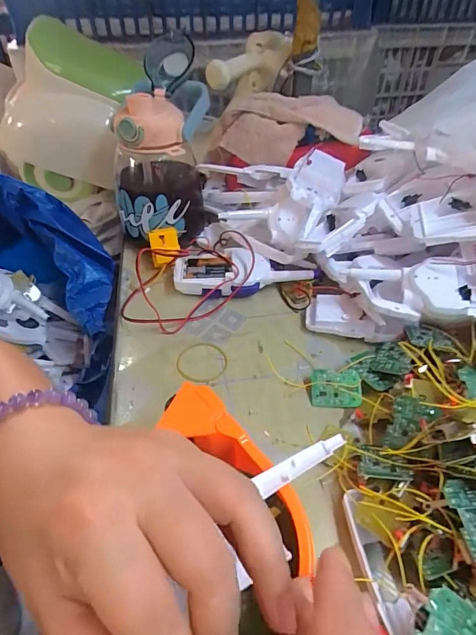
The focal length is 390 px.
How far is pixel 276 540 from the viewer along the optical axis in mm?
138

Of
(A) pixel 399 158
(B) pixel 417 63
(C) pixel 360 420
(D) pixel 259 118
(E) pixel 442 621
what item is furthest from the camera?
(B) pixel 417 63

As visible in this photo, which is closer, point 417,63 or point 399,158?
point 399,158

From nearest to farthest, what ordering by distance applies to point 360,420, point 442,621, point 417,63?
point 442,621 → point 360,420 → point 417,63

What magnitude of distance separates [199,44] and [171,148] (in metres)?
0.556

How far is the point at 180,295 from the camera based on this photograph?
0.454 meters

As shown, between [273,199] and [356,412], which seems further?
[273,199]

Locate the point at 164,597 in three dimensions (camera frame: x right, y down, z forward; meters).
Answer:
(-0.023, 0.086, 0.121)

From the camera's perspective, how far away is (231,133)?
0.538 meters

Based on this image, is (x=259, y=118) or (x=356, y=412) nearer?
(x=356, y=412)

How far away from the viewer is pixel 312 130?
1.729ft

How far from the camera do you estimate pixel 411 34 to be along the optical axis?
3.303 ft

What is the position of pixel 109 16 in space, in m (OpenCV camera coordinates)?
(-0.282, -0.660, 0.858)

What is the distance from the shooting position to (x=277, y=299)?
44.9 cm

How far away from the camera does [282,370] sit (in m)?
0.369

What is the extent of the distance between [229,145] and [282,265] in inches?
8.03

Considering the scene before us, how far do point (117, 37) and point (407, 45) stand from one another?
0.737m

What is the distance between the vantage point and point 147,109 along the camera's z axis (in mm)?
427

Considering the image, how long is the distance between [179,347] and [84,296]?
0.161m

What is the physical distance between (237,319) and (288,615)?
0.309 m

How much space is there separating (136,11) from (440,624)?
1.099 m

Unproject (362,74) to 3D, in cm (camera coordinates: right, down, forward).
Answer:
(30.8, -60.0, 96.9)

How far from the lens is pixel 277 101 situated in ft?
1.723
